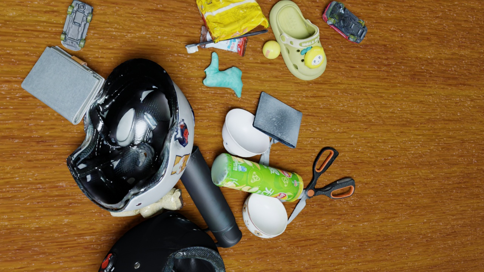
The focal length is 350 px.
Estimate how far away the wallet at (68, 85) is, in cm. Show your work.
Opposite edges: (34, 64), (91, 103)
True span parallel to the image plane ≈ 13.0 cm
Span in pixels = √((91 - 34)² + (103 - 64)²) = 69 px
Distance = focal length × true span / span in pixels = 350 × 13.0 / 69 = 65.9 cm
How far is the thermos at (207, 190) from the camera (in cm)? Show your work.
Opposite edges: (191, 153), (237, 243)
True span parallel to the image plane ≈ 22.7 cm
Span in pixels = √((237 - 191)² + (243 - 153)²) = 101 px
Distance = focal length × true span / span in pixels = 350 × 22.7 / 101 = 78.7 cm
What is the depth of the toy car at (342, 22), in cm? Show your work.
Opposite edges: (326, 7), (364, 37)
True span parallel to the image plane ≈ 11.2 cm
Span in pixels = √((364 - 326)² + (37 - 7)²) = 48 px
Distance = focal length × true span / span in pixels = 350 × 11.2 / 48 = 81.7 cm
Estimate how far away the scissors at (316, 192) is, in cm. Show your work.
Opposite edges: (323, 147), (290, 222)
True span parallel to the image plane ≈ 21.0 cm
Span in pixels = √((323 - 290)² + (222 - 147)²) = 82 px
Distance = focal length × true span / span in pixels = 350 × 21.0 / 82 = 89.6 cm
